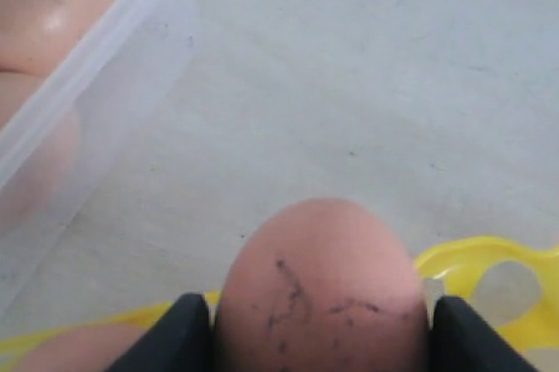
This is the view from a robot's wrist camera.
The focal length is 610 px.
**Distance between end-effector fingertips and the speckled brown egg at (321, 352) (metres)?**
0.022

